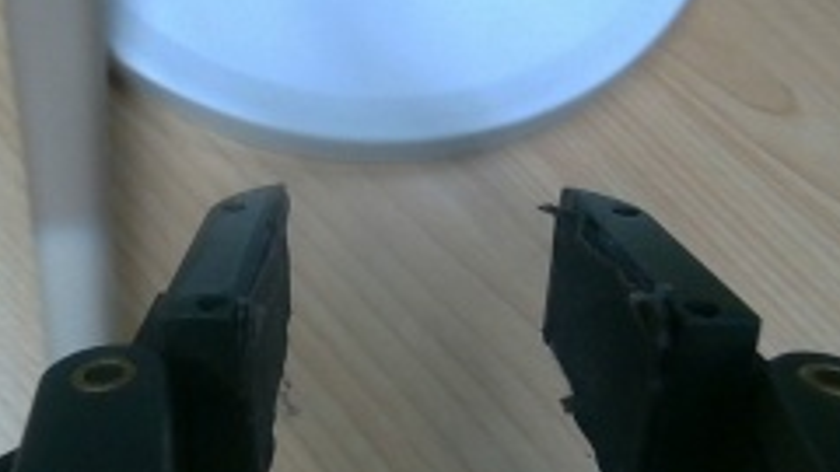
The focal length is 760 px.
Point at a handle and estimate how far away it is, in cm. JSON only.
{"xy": [50, 61], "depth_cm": 17.0}
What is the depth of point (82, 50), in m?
0.172
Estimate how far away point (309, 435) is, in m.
0.174
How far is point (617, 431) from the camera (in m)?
0.080
